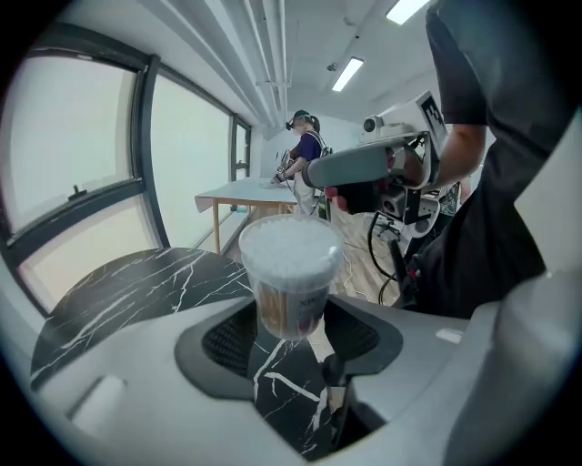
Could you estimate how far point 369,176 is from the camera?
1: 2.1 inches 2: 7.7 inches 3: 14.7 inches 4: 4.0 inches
4
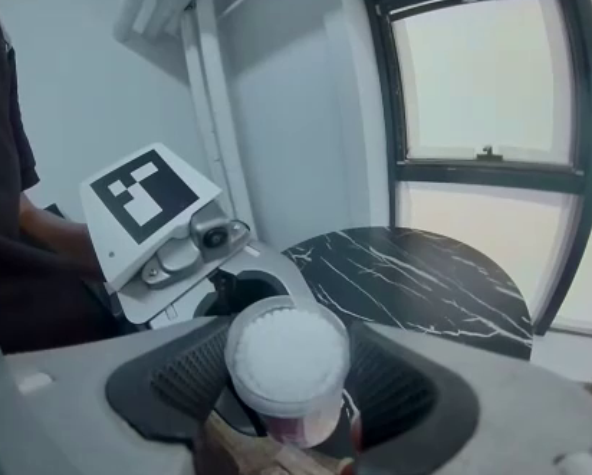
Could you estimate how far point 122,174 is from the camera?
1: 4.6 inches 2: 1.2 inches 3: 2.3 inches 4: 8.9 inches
1
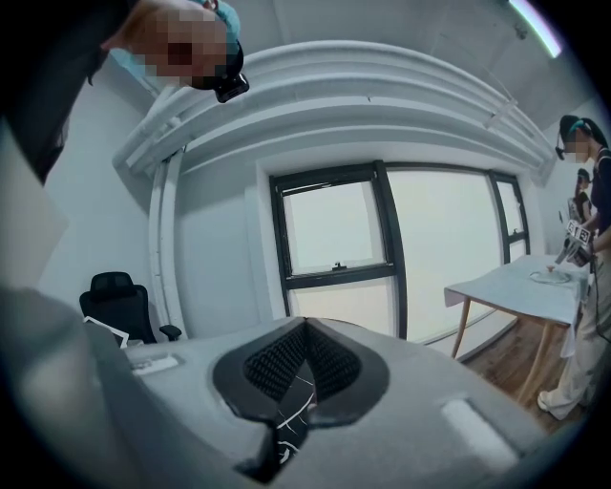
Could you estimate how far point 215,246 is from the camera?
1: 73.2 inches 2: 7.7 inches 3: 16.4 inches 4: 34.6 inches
4
